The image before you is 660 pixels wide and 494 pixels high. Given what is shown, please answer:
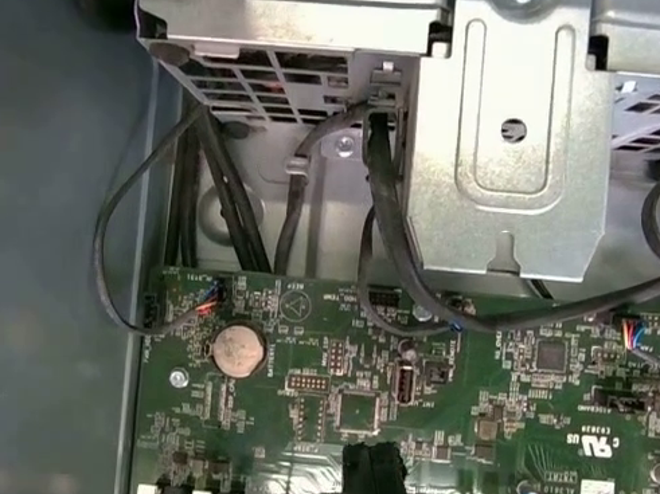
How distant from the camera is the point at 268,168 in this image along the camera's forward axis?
0.760ft

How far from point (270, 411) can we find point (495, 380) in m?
0.089

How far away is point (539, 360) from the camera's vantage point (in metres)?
0.208

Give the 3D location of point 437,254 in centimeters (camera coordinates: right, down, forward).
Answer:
(2.6, 0.2, 13.0)

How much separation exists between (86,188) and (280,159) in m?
0.087

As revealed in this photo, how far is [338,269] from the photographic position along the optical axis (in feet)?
0.738

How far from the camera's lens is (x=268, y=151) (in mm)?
232

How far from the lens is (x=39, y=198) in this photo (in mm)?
143

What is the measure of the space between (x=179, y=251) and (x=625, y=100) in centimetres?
17.4

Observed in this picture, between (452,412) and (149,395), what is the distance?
4.75 inches

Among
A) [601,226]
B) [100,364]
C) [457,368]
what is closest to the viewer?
[601,226]

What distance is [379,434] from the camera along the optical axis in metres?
0.211

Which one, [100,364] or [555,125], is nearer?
[555,125]

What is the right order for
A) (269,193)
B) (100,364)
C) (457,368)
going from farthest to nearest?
(269,193) > (457,368) > (100,364)

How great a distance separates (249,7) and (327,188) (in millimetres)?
101

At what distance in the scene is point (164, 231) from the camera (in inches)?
8.93

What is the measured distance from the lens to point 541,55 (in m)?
0.129

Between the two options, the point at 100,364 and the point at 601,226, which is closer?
the point at 601,226

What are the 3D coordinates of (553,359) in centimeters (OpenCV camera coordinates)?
(8.8, 4.4, 20.8)

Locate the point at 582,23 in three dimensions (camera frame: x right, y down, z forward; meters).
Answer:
(0.062, -0.055, 0.129)

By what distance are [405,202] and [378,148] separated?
2.1cm

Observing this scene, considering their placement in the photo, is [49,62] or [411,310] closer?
[49,62]

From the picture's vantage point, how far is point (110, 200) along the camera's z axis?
0.596 ft
